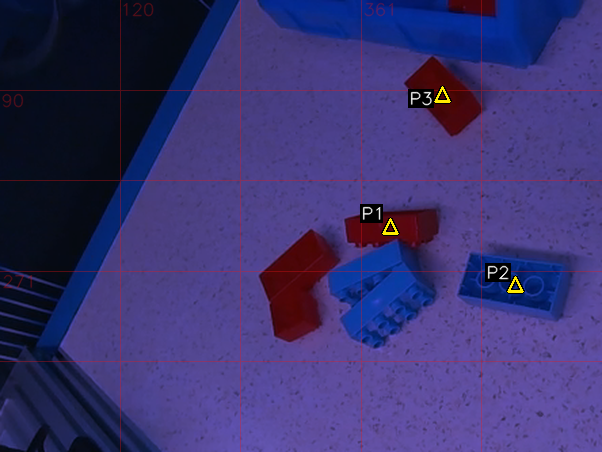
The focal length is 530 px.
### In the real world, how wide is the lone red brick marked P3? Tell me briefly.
Around 1.3 inches across.

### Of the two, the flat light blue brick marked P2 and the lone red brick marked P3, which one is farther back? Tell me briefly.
Farther: the lone red brick

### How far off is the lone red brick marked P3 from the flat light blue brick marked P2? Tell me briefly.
Best guess: 6.7 inches.

